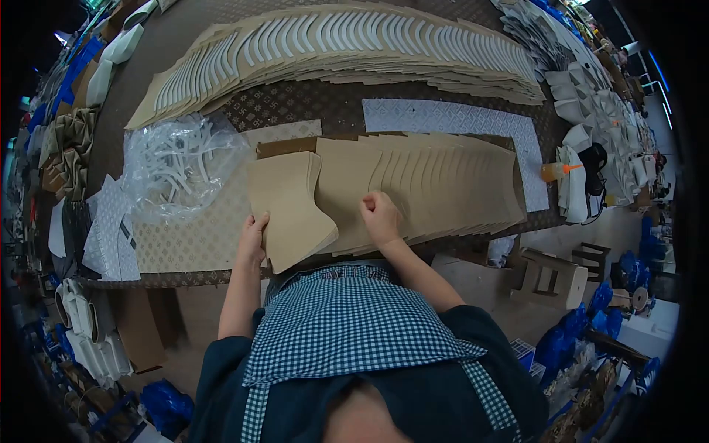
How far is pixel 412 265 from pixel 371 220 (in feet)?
0.401

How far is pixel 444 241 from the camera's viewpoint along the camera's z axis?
0.579 metres

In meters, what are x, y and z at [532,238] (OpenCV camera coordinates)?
(1.503, 0.143, 1.361)

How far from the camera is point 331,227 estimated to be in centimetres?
44.5

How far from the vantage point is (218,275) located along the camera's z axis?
1.774 feet

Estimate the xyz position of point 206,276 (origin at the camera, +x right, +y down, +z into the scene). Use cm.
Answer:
(-39.7, 15.6, 54.1)

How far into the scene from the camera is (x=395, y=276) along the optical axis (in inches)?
17.87

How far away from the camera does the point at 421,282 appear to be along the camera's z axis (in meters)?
0.408

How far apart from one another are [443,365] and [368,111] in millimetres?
587

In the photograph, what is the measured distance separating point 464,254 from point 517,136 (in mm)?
834

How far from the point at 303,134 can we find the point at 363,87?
21.9 cm

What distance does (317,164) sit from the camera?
1.766ft

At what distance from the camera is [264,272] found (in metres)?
0.552

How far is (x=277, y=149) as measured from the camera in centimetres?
54.2

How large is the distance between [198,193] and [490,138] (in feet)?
2.970

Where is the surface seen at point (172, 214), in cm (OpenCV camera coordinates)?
(-50.7, -2.0, 51.7)

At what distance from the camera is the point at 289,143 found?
54.5 cm

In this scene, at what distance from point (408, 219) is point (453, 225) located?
132 mm
